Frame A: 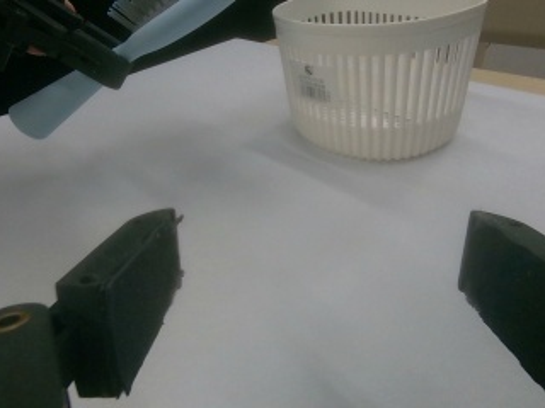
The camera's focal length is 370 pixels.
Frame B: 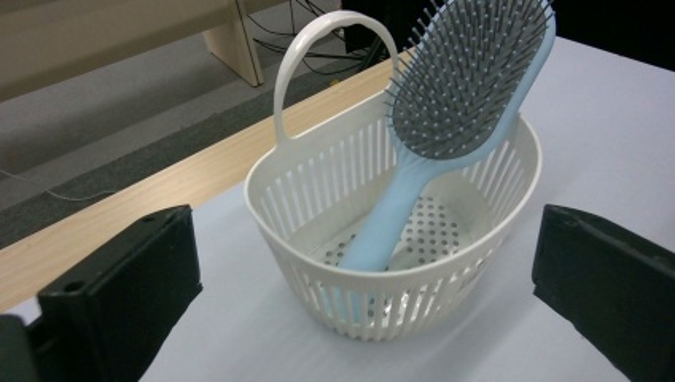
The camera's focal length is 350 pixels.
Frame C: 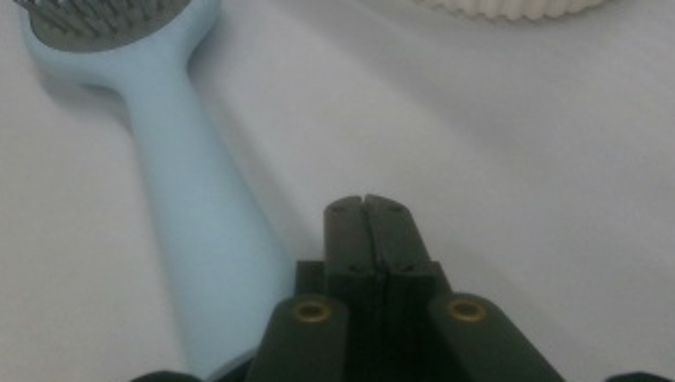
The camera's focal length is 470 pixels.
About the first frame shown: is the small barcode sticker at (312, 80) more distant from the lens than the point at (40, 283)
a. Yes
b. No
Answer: a. Yes
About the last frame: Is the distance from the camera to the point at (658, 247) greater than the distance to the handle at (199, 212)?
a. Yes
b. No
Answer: a. Yes
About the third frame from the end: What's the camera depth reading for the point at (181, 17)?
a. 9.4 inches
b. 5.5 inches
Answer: a. 9.4 inches
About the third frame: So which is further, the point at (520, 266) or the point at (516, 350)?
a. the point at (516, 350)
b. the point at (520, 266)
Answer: b. the point at (520, 266)
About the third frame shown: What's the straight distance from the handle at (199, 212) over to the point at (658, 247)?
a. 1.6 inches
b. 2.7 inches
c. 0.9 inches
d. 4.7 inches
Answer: d. 4.7 inches
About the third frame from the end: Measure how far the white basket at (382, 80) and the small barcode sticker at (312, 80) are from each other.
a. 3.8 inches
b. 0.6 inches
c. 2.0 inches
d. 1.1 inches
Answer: c. 2.0 inches
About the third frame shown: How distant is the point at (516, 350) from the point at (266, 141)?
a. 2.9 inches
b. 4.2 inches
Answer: b. 4.2 inches
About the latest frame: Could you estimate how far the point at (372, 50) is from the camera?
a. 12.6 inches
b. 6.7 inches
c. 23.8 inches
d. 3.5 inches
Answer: b. 6.7 inches
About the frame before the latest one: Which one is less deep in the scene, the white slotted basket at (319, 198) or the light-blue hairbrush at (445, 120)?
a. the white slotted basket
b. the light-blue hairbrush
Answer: b. the light-blue hairbrush
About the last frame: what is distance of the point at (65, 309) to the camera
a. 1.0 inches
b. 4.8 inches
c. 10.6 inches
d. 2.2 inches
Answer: b. 4.8 inches
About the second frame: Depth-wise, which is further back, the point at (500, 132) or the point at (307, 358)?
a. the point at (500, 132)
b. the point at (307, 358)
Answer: b. the point at (307, 358)
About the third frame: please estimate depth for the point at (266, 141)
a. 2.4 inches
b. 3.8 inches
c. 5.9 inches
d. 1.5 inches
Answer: c. 5.9 inches
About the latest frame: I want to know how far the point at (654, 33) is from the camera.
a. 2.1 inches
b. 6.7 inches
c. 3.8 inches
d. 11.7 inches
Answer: b. 6.7 inches
